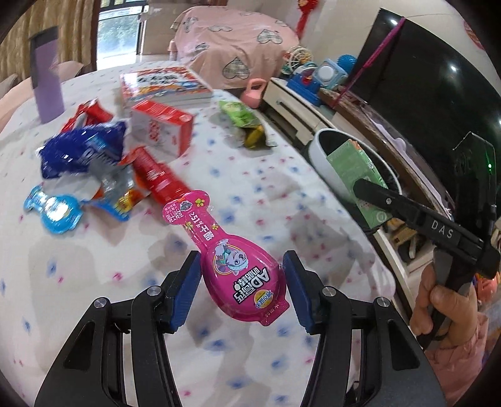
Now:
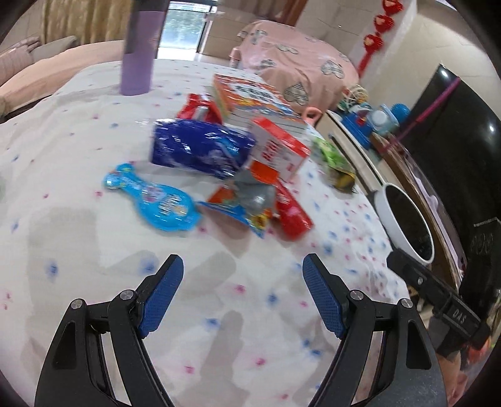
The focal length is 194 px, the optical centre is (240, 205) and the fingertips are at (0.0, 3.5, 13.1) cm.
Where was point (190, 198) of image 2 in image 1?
[76, 199]
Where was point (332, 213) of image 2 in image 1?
[239, 175]
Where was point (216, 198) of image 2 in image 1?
[99, 192]
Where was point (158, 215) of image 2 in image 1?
[53, 222]
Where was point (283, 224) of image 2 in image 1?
[158, 201]
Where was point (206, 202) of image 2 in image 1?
[89, 199]
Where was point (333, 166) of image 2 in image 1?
[241, 125]
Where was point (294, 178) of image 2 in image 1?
[187, 149]
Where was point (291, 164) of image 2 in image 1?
[173, 137]
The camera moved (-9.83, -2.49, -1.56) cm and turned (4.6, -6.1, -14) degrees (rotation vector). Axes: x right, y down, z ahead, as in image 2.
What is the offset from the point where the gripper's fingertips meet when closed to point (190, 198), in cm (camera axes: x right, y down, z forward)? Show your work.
Match in image 1: (76, 199)
Lens distortion: too large to triangulate
Estimated depth ~ 17.5 cm
Right of the camera = (x - centre x) * depth / focal length = (190 - 240) * 17.5 / 194 = -4.5 cm
Down from the camera = (y - centre y) * depth / focal length = (198 - 205) * 17.5 / 194 = -0.6 cm
From the fingertips = (right, down, depth) - fingertips = (-4.5, -0.6, 17.5) - (0.0, 3.5, 13.1) = (-4.5, -4.1, 4.4) cm
Would closing now pinch that exact spot? no
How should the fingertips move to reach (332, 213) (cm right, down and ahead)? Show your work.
Match in image 1: (239, 175)
Lens distortion: too large to triangulate
Estimated depth ~ 24.5 cm
Right of the camera ~ 12.6 cm
Down from the camera ~ 1.1 cm
From the fingertips = (right, down, depth) - fingertips = (12.6, 1.1, 24.5) - (0.0, 3.5, 13.1) = (12.6, -2.4, 11.4) cm
Would closing now pinch that exact spot? no
